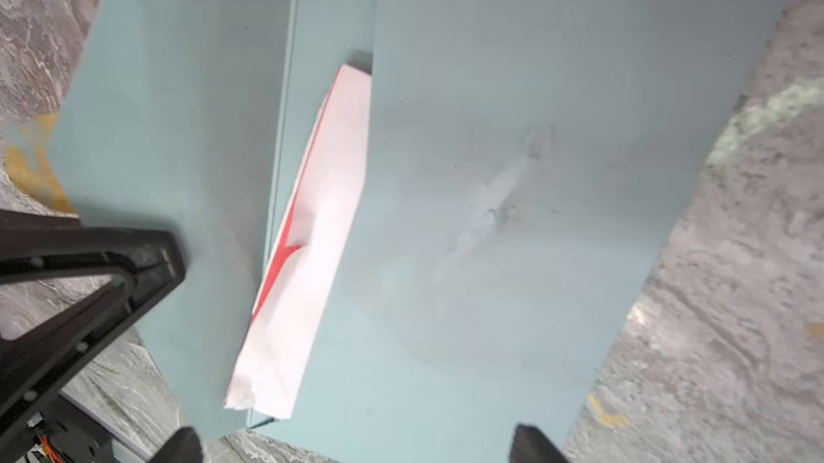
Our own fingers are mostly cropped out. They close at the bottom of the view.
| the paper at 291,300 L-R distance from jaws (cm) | left: 2 |
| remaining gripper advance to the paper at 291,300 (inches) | 3 |
